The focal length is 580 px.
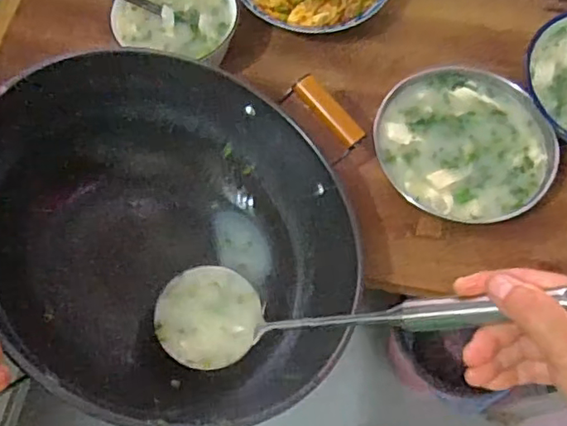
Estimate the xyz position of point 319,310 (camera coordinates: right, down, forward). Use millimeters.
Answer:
(33, 93, 561)

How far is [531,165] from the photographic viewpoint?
23.86 inches

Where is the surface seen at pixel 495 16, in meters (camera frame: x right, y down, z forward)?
(0.275, -0.256, 0.757)

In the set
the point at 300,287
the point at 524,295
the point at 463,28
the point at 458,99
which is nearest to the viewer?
the point at 524,295

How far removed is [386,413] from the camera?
3.811 feet

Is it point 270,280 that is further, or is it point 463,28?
point 463,28

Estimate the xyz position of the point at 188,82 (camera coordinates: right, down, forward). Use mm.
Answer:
(-99, -136, 586)

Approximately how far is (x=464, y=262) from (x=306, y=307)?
0.19 m

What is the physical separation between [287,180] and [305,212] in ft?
0.13

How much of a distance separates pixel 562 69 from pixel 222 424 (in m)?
0.52

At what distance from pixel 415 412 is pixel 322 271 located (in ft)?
2.22

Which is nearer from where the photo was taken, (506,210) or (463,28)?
(506,210)

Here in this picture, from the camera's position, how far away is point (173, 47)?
25.26 inches

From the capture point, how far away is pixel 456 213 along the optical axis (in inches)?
23.05

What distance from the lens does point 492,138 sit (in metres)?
0.62

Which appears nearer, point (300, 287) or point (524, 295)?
point (524, 295)

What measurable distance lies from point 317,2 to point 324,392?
0.82 m

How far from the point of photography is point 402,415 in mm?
1145

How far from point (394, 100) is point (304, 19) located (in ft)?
0.51

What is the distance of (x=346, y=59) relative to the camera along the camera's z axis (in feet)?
2.40

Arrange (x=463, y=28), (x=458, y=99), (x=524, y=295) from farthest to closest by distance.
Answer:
(x=463, y=28) → (x=458, y=99) → (x=524, y=295)

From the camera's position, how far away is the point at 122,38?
643mm

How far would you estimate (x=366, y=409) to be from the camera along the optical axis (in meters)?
1.18
